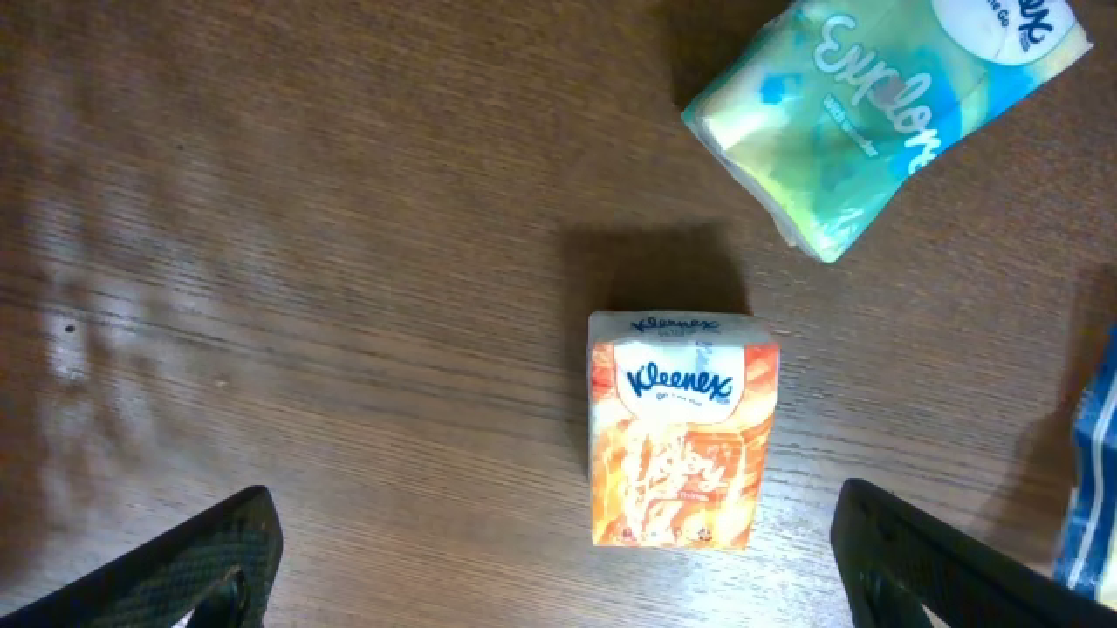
| true length of the orange pack | 74 millimetres |
| width of the orange pack in scene | 51 millimetres |
| depth to the orange pack | 154 millimetres |
